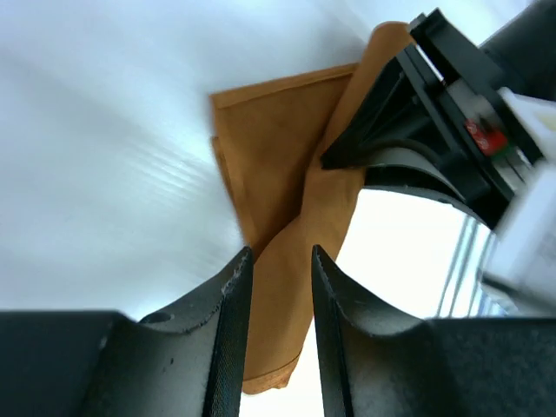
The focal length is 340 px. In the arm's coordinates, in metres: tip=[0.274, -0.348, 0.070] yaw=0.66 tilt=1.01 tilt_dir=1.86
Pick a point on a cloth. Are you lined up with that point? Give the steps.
Cloth: at (276, 125)
Going straight down, the gripper lands at: (227, 243)
Gap right in the picture ≈ 0.033 m
Gap up in the picture ≈ 0.075 m
Picture right, in the arm's axes = (cos(yaw), sin(yaw)) = (cos(0.66), sin(0.66)) = (0.790, 0.613)
Picture up, in the arm's axes = (-sin(yaw), cos(yaw)) = (-0.613, 0.790)
Move = gap right * picture right + gap up * picture up = 0.033 * (0.790, 0.613) + 0.075 * (-0.613, 0.790) = (-0.020, 0.079) m
Target = tip + move = (0.274, -0.348) + (-0.020, 0.079) = (0.254, -0.269) m
Length of the move = sqrt((-0.020)^2 + 0.079^2) = 0.081 m
Lined up (within 0.02 m)? 0.081 >= 0.02, so no
